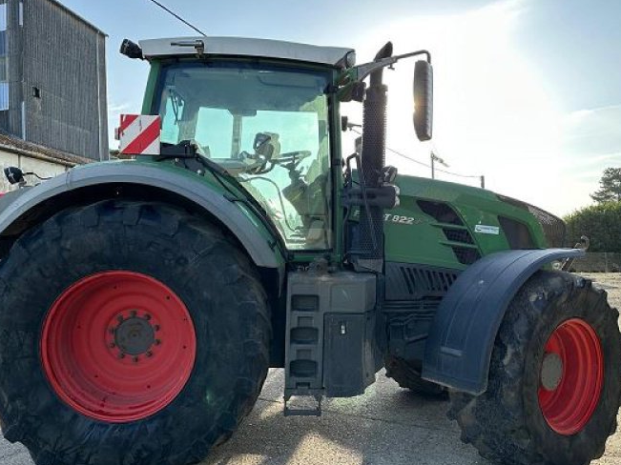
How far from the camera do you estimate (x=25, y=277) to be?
2.98m

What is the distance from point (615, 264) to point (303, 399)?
36.4 m

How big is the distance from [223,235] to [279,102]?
97 centimetres

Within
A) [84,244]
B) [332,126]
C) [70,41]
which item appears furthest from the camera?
[70,41]

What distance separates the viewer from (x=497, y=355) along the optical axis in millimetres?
2995

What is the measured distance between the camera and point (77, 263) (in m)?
3.00

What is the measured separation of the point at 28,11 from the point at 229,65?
89.2 feet

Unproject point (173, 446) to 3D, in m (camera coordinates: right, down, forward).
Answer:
(-0.70, 1.10, 2.91)

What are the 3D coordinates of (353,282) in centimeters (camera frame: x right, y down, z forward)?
(24, 28, 316)

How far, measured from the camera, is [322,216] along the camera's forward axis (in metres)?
3.56

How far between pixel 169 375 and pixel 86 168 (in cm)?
122

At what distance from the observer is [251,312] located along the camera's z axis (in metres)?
2.93

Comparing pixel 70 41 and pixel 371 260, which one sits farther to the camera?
pixel 70 41

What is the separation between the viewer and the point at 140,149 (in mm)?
3291

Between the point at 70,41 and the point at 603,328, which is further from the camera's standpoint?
the point at 70,41

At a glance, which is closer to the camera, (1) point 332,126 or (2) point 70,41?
(1) point 332,126

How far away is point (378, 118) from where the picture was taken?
11.8 feet

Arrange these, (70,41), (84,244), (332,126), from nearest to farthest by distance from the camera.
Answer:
1. (84,244)
2. (332,126)
3. (70,41)

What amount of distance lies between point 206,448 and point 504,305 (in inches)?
67.8

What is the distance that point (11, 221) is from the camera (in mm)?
3060

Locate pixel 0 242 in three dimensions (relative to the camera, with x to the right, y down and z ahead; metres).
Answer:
(-1.83, 0.06, 3.38)

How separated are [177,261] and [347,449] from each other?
1606 mm

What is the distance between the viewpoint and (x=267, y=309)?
305 cm
